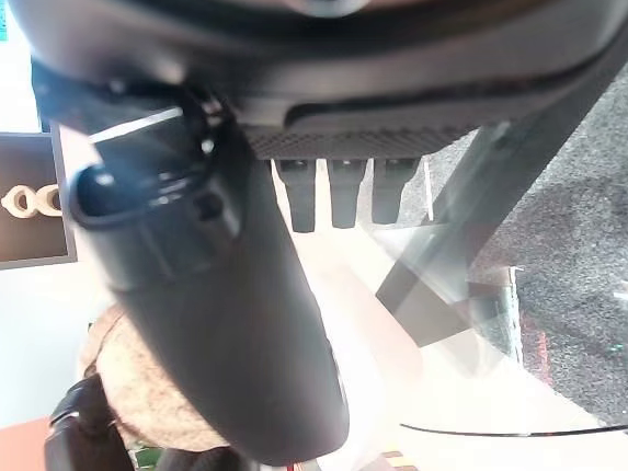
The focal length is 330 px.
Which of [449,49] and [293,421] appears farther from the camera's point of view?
[293,421]

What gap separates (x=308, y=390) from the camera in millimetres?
90

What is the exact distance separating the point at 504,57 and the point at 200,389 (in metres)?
0.086

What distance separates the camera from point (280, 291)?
2.78 inches

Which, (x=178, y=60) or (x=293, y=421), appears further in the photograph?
(x=293, y=421)

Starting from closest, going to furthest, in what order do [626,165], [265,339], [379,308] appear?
[265,339]
[626,165]
[379,308]

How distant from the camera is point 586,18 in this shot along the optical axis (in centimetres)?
4.4

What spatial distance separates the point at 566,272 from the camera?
327 millimetres

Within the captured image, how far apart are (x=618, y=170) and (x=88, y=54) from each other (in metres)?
0.370

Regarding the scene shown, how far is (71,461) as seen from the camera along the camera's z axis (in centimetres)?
17.6

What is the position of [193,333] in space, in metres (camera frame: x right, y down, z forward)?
(-0.024, 0.020, 0.065)

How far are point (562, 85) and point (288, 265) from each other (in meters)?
0.058

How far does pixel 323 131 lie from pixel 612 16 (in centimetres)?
4.4

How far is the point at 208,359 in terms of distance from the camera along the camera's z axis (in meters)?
0.070

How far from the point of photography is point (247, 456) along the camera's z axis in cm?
9.8

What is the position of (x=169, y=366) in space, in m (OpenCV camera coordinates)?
(-0.031, 0.028, 0.070)

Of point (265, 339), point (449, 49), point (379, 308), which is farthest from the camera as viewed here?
point (379, 308)

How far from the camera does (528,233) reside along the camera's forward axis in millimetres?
329

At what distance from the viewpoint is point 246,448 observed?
0.094 metres

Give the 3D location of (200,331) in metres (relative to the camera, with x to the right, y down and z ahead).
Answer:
(-0.023, 0.019, 0.066)

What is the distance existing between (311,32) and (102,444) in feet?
0.800

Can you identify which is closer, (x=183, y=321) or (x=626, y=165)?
(x=183, y=321)
